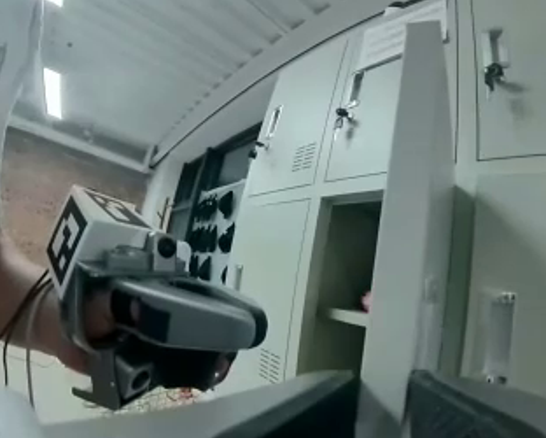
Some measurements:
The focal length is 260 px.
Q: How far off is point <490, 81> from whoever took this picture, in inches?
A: I'd say 11.0 inches.
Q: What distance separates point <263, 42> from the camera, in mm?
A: 2043 millimeters.
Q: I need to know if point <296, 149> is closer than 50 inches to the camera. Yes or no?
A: yes
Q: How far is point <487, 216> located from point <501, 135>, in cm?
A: Somewhere around 11.9 centimeters.
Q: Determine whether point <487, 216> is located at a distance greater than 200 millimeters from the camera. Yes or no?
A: yes
